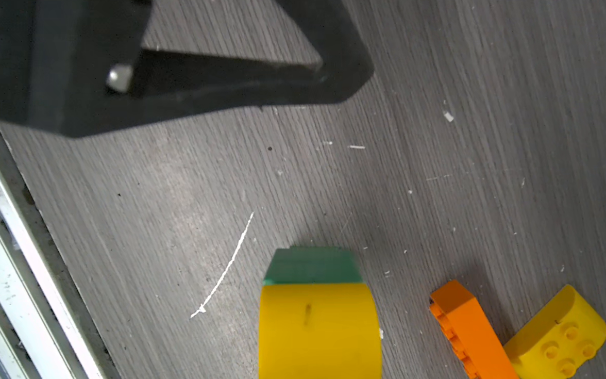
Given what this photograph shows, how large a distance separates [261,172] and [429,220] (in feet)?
0.36

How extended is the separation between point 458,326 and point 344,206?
0.09 metres

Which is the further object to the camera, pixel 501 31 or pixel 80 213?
pixel 80 213

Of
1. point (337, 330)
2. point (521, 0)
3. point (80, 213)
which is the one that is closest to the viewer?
point (337, 330)

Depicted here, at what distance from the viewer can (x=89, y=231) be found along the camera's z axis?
22.7 centimetres

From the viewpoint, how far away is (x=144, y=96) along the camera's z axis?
8.1 centimetres

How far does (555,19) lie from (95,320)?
333 mm

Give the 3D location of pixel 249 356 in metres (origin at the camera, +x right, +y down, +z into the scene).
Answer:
(-0.036, 0.106, 0.226)

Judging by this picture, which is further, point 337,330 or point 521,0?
point 521,0

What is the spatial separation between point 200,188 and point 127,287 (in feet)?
0.26

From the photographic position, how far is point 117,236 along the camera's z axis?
0.23m

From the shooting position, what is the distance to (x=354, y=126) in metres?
0.21

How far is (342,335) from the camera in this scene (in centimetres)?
8.6

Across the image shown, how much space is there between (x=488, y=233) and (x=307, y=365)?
0.17 metres

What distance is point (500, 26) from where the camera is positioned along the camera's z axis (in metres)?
0.20

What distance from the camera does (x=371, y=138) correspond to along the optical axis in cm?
21.1

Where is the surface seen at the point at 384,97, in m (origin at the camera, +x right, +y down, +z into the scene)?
(0.048, -0.049, 0.209)

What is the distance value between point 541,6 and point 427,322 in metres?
0.19

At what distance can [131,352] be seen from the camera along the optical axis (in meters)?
0.23

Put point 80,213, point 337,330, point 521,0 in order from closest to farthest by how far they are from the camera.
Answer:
point 337,330 < point 521,0 < point 80,213

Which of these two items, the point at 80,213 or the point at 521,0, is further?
the point at 80,213

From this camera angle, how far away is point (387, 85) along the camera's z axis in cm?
20.8

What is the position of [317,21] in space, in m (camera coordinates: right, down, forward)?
(0.003, -0.033, 0.079)
